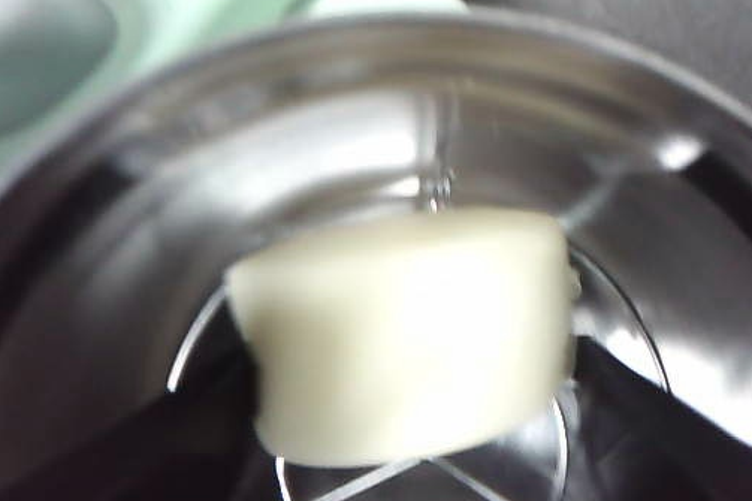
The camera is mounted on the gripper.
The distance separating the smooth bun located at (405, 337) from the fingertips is 26 millimeters.
